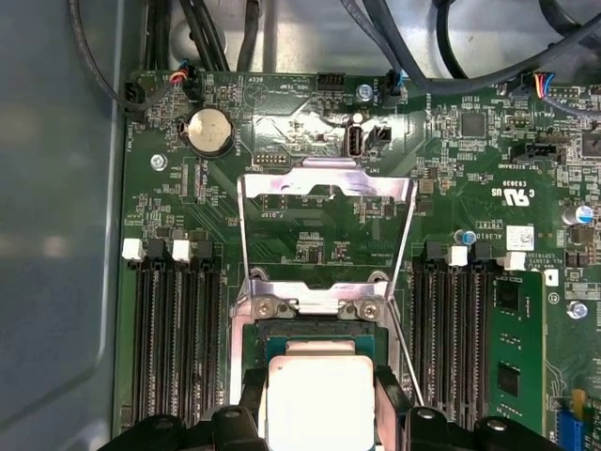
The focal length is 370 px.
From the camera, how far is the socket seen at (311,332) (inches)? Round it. 6 in
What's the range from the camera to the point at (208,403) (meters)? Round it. 0.17 m
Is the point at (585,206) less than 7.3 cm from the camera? No
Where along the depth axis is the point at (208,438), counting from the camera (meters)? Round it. 0.10 m
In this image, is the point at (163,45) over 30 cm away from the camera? No
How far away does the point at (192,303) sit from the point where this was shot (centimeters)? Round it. 17 cm
